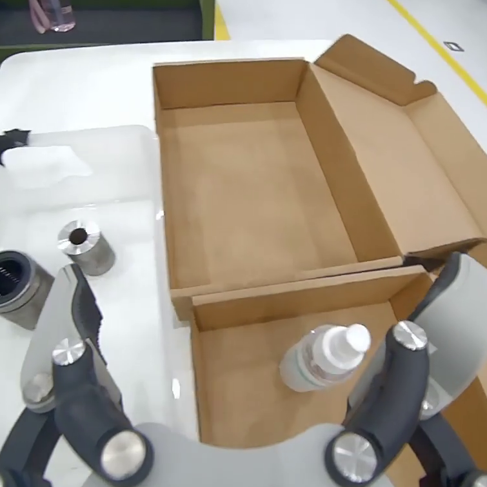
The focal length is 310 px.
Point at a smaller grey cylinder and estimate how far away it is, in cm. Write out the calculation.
Position in the image: (81, 241)
Opposite edges: (66, 224), (109, 268)
Apparent span = sqrt((109 - 66)**2 + (268 - 224)**2) = 62 px
Physical span ~ 5.9 cm
Distance from the camera = focal length * physical span / apparent span = 310 * 5.9 / 62 = 29.5 cm
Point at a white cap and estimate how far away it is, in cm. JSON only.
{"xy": [348, 342], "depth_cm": 16.5}
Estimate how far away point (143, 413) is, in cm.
26.4
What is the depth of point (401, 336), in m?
0.083
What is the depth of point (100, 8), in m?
0.915
